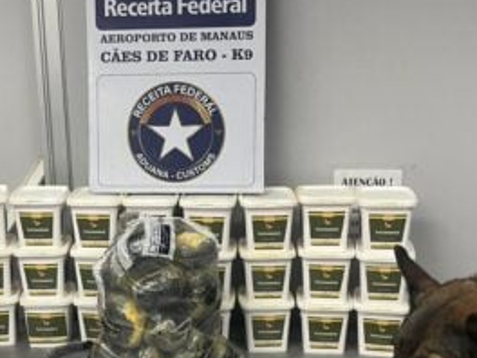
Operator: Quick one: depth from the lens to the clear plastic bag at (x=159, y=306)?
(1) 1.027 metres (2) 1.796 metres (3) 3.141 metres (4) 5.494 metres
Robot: 2
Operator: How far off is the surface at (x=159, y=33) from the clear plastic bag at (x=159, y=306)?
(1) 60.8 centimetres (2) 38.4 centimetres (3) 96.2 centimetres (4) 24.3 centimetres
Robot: 1
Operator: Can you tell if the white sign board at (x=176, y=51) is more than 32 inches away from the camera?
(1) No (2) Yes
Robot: 2
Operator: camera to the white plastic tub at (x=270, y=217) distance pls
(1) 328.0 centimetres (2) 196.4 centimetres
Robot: 2
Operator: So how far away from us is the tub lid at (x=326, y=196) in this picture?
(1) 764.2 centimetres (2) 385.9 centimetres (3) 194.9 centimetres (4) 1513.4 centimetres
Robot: 3
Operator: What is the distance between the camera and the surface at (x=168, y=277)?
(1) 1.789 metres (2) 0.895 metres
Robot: 1
